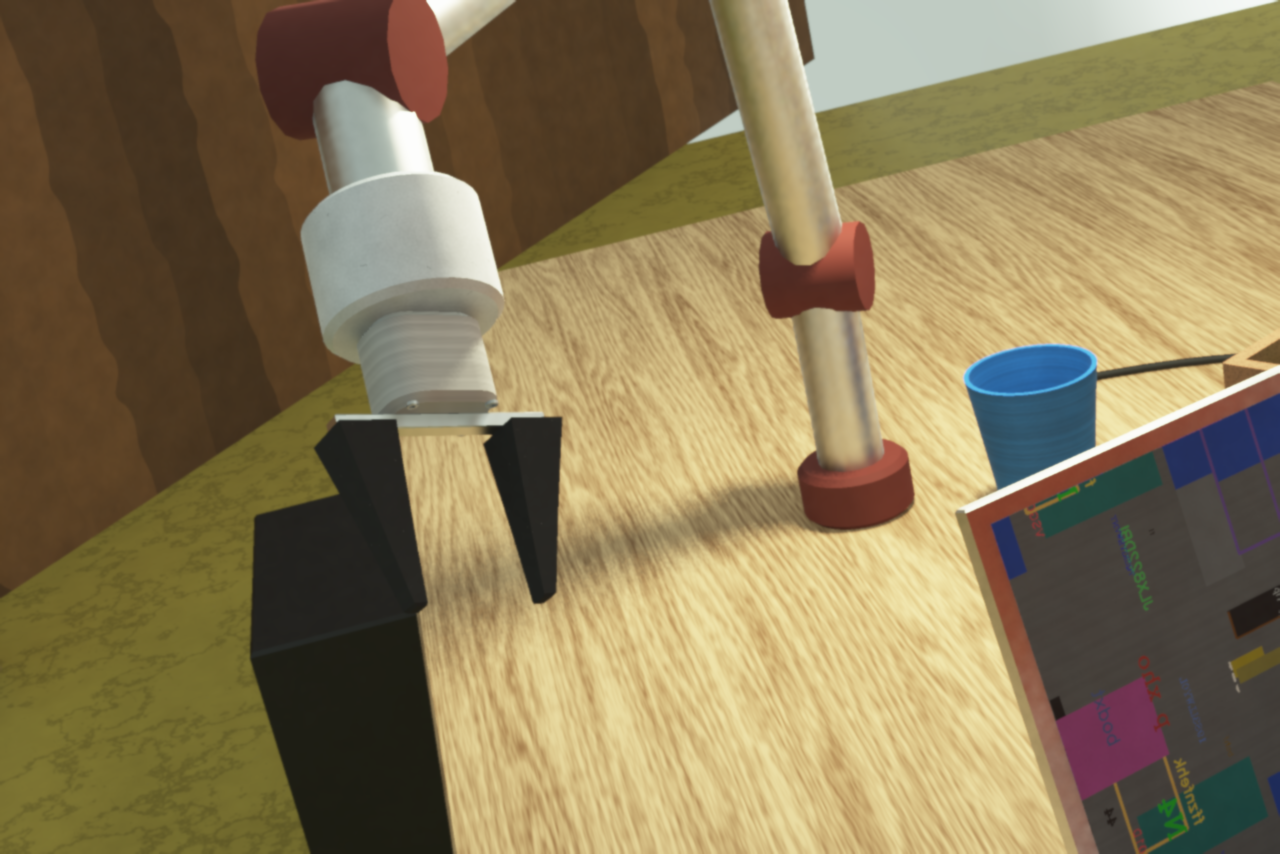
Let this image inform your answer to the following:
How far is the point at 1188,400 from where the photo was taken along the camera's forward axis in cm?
133.8

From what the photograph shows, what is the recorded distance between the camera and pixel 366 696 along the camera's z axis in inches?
78.91

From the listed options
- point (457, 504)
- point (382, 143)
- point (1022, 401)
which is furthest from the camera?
point (457, 504)

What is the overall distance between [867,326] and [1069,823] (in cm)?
84.4

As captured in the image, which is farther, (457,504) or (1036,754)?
(457,504)

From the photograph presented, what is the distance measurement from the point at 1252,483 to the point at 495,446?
314mm

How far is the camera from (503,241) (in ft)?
15.979

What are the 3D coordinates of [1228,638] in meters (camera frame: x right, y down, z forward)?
(0.241, 0.086, 0.823)

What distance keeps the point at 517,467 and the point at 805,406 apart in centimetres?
72.7

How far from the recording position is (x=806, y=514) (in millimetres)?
1279

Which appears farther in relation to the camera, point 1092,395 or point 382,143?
point 1092,395

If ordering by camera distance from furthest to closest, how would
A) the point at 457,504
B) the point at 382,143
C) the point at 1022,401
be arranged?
the point at 457,504, the point at 1022,401, the point at 382,143

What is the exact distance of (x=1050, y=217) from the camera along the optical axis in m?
1.764

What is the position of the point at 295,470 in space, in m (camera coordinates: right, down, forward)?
(-0.658, 0.083, 3.844)

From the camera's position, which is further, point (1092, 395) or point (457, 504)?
point (457, 504)

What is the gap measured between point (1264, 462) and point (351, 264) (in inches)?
15.08

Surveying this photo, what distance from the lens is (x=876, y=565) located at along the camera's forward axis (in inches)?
47.47

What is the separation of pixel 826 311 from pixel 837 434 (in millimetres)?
81

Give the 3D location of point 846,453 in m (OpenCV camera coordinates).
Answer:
(0.128, 0.016, 1.251)

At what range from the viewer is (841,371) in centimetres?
123.1

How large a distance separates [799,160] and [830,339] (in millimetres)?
120

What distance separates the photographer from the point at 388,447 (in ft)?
2.402

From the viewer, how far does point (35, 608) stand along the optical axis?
136.70 inches
